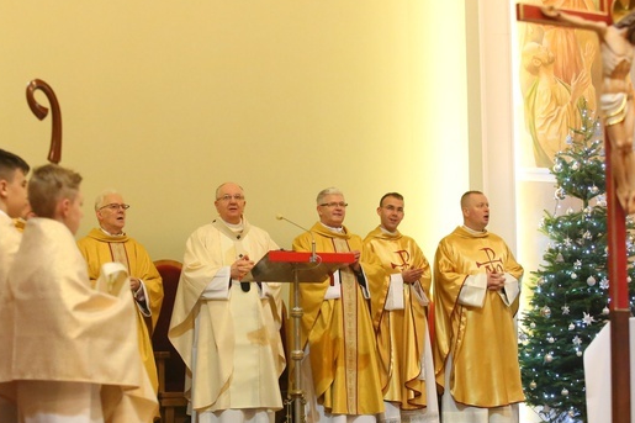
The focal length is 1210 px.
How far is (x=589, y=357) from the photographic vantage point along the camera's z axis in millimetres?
4532

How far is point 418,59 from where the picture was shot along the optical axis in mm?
12017

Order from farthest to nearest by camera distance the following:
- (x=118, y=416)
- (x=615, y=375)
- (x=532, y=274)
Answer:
1. (x=532, y=274)
2. (x=118, y=416)
3. (x=615, y=375)

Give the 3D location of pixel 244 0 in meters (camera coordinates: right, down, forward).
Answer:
(-0.68, -1.98, 11.34)

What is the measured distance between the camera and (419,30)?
12.1 metres

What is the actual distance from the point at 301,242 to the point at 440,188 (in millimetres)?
2578

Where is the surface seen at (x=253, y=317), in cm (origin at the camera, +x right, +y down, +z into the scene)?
(-49, 82, 928)

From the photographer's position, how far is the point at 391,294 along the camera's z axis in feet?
31.5

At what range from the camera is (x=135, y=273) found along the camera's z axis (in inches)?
368

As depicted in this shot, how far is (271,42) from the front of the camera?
37.5 ft

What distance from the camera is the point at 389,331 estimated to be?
960 cm

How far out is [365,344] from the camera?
370 inches

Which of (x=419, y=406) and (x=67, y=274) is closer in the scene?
(x=67, y=274)

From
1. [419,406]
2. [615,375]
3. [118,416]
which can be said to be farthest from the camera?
[419,406]

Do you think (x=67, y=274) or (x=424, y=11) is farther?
(x=424, y=11)

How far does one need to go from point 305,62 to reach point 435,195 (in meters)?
1.83

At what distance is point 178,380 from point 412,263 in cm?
217

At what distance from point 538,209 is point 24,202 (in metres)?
7.83

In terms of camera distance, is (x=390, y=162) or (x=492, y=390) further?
(x=390, y=162)

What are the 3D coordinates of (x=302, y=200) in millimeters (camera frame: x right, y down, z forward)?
(-139, -104, 11300)

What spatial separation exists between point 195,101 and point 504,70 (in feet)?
10.3

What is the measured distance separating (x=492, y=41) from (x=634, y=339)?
7830 mm

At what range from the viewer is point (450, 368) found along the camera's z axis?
32.7 feet
